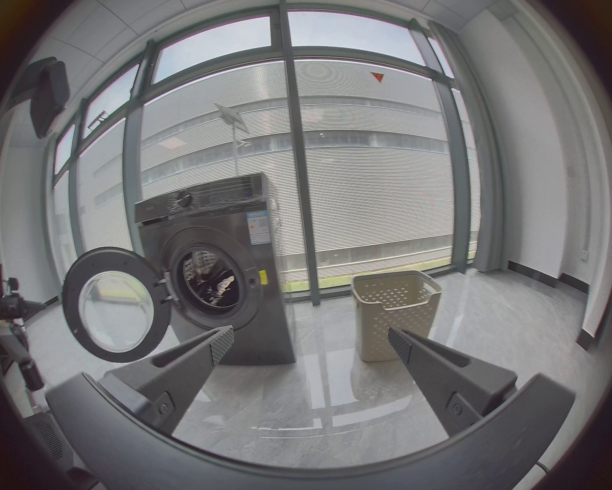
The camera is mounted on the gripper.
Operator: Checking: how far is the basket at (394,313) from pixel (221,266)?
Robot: 27 inches
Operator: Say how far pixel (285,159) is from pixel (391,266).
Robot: 47 inches
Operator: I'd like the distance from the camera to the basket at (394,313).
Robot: 22 inches
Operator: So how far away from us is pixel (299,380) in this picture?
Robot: 24 inches
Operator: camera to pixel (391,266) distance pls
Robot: 52 inches
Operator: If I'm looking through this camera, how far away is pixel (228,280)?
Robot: 24 inches
